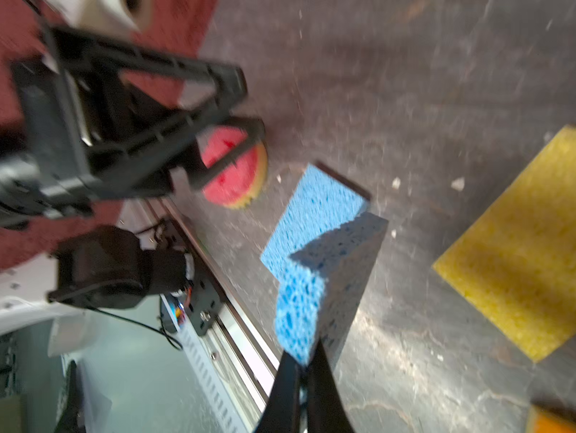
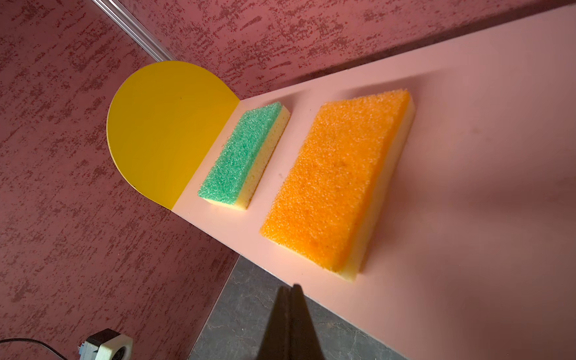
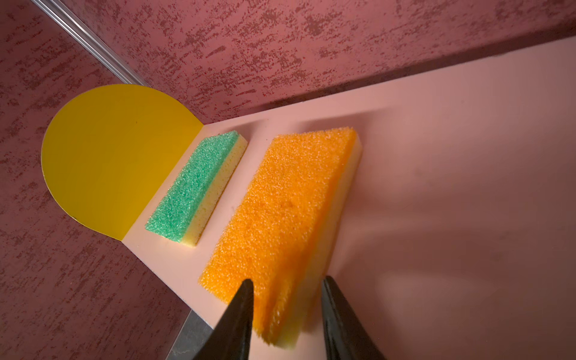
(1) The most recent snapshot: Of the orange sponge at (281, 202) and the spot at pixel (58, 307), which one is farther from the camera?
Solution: spot at pixel (58, 307)
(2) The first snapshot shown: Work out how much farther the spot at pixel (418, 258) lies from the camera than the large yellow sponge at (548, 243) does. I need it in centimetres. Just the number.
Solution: 5.7
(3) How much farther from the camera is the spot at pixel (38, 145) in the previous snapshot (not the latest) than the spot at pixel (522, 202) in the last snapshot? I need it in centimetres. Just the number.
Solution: 39.6
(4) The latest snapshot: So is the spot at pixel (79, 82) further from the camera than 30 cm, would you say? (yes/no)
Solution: yes
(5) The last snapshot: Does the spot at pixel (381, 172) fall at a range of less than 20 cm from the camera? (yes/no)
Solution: yes
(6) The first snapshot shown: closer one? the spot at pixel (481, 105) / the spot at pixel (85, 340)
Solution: spot at pixel (481, 105)
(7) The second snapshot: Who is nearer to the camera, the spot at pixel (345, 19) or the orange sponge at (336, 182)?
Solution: orange sponge at (336, 182)
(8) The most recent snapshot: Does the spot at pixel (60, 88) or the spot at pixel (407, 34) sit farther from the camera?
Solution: spot at pixel (60, 88)
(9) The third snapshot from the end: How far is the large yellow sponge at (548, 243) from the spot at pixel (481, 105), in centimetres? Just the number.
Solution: 10.9
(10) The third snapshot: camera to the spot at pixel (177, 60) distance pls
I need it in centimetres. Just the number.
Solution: 44.1
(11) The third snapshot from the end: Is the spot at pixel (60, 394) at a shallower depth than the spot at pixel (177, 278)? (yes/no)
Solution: no
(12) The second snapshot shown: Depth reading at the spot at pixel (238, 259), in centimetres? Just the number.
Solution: 80.0
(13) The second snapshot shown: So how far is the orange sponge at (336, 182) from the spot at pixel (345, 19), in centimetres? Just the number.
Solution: 27.2
